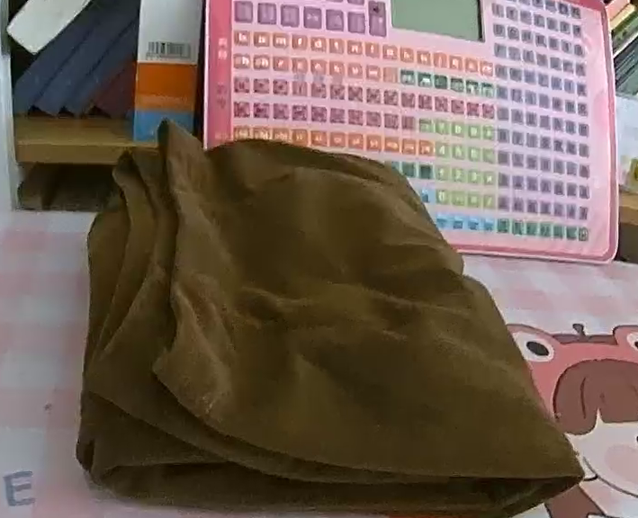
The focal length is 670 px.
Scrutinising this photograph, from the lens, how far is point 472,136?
17.87 inches

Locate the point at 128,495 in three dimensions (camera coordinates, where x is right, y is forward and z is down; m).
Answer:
(-0.067, 0.221, 0.083)

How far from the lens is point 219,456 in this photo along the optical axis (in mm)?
212

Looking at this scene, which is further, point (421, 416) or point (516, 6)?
point (516, 6)

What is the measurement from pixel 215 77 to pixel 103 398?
0.810 feet

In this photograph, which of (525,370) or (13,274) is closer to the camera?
(525,370)

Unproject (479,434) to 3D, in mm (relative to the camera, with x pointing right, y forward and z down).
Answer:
(57, 227, 60)

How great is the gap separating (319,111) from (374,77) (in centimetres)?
4.6

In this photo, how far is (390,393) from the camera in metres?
0.225

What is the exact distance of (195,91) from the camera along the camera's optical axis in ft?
1.456

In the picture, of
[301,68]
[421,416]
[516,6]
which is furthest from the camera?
[516,6]

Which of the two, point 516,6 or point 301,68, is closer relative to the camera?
point 301,68

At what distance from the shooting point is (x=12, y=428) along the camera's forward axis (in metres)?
0.240

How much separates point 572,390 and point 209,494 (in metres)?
0.203

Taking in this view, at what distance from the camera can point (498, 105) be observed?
460 mm

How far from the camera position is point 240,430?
20.1 centimetres

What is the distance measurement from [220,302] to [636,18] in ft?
1.604

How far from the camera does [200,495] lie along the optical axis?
0.224 metres

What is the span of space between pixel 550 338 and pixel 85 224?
0.962 ft

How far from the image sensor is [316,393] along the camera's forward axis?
0.217m

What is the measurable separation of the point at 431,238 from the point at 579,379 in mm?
120

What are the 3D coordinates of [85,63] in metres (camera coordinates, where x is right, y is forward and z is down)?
(-0.168, 0.469, -0.152)

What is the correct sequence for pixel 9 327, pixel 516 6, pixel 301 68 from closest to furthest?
pixel 9 327 → pixel 301 68 → pixel 516 6
